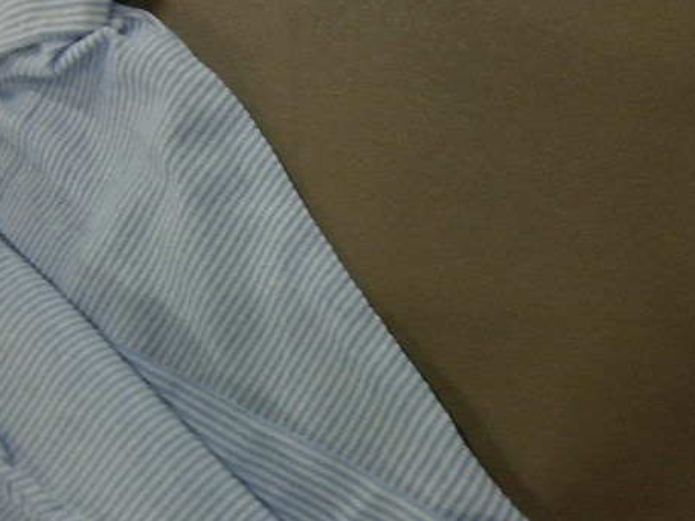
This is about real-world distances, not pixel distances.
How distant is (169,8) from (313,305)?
0.094 meters

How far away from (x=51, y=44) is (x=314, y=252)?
9.5cm

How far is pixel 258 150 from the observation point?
179 mm

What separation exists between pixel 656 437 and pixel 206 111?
12.9 cm

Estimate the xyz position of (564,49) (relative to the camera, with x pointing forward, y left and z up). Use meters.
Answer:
(0.157, -0.048, 0.047)

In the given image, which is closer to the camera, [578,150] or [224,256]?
[578,150]

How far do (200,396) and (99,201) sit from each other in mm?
61

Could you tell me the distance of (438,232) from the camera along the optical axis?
0.164 metres

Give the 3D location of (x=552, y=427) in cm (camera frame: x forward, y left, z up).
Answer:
(15.2, -4.4, -3.6)

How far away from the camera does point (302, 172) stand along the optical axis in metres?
0.177

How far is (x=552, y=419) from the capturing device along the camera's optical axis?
0.152m

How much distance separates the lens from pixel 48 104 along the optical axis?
20.4 cm

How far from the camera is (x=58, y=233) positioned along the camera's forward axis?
0.651ft

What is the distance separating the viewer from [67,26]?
7.49 inches

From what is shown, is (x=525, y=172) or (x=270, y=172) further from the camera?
(x=270, y=172)

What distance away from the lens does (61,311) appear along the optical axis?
0.184 m

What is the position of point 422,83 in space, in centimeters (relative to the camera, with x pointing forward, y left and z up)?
(16.8, -1.8, 4.2)

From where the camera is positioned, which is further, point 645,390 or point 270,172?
point 270,172

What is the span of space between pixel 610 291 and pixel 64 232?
0.473 feet

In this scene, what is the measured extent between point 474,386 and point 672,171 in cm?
6.2

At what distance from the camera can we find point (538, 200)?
0.156 meters
